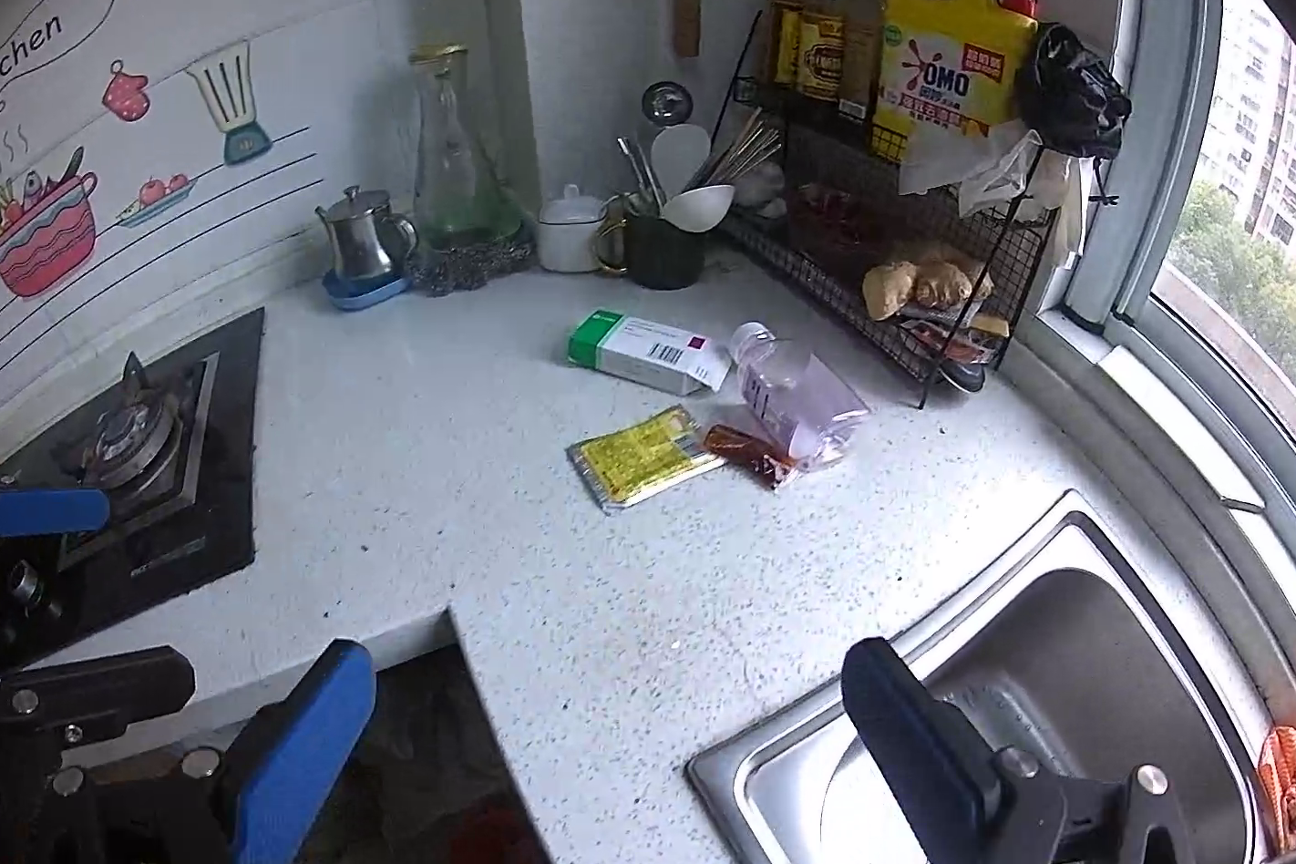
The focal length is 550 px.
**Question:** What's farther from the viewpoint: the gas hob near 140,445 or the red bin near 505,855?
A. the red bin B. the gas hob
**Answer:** A.

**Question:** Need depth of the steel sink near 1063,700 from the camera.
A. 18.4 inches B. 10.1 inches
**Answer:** B.

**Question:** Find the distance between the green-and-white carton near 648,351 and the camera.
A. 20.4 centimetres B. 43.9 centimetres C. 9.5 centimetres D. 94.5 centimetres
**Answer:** B.

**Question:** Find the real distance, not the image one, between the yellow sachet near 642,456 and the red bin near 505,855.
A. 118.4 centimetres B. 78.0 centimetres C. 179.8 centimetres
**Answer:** B.

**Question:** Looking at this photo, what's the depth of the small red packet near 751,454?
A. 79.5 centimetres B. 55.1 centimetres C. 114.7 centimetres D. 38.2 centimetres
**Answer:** D.

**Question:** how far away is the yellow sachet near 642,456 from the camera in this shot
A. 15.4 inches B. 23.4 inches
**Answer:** A.

